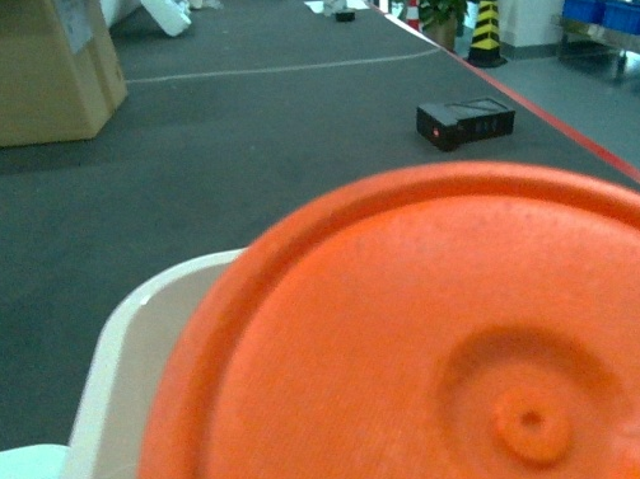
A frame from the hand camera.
**Find the distance between point 426,446 and the camera.**
From where the picture was taken, point 426,446 is about 2.4 inches away.

**Could you tell me how far apart point 84,182 and point 426,446 really are?**
A straight line from point 84,182 to point 426,446 would be 31.5 inches long.

**Point 452,92 from point 131,160, distance?**
A string stretched from point 452,92 to point 131,160 would measure 23.5 inches.

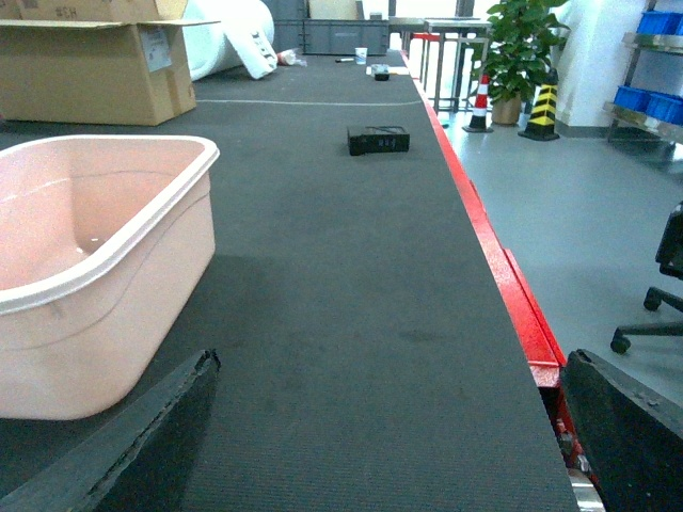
**Find the distance between point 428,462 and the camera.**
From where the picture was taken, point 428,462 is about 12.2 inches away.

**Could you tell me how far apart point 22,304 and point 302,180 really are?**
A straight line from point 22,304 to point 302,180 would be 23.9 inches long.

**Point 226,248 from point 102,333, distance?**
A string stretched from point 226,248 to point 102,333 would measure 11.3 inches.

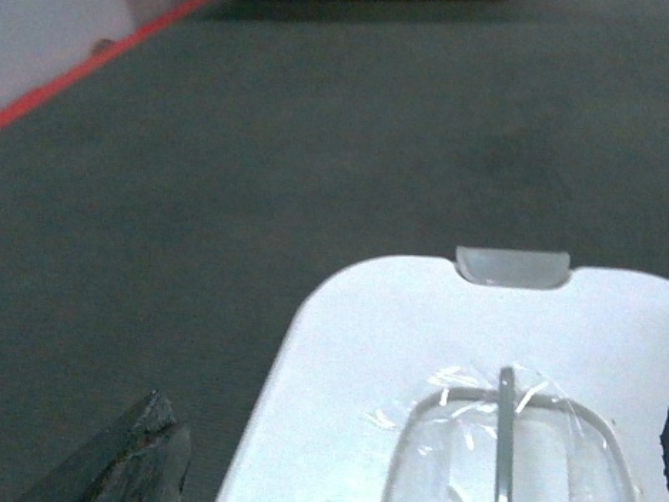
**Find the distance between point 119,54 and the camera.**
From where the picture was taken, point 119,54 is about 32.1 inches away.

**Could you tell me how far apart point 528,210 and point 116,188 really are?**
A straight line from point 528,210 to point 116,188 would be 13.1 inches long.

**Point 454,297 from point 491,411, distance?**
A string stretched from point 454,297 to point 491,411 would measure 3.1 inches.

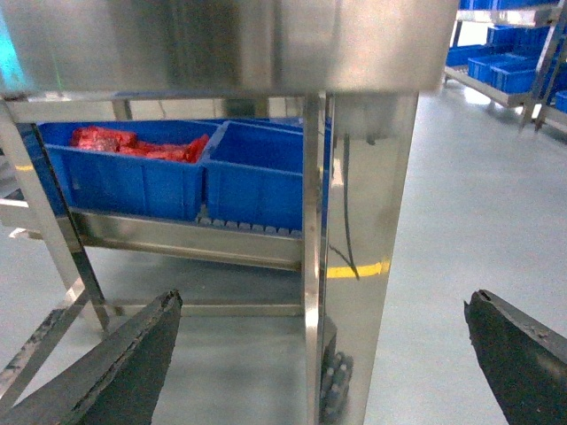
**Find the distance between point 141,389 and the camera.**
From where the picture was taken, point 141,389 is about 3.2 inches away.

**Could you tell me how far apart point 162,350 and point 46,397 really are?**
A straight line from point 162,350 to point 46,397 would be 1.1 inches long.

**Point 141,389 from point 189,134, distance?**
A string stretched from point 141,389 to point 189,134 would measure 45.9 inches.

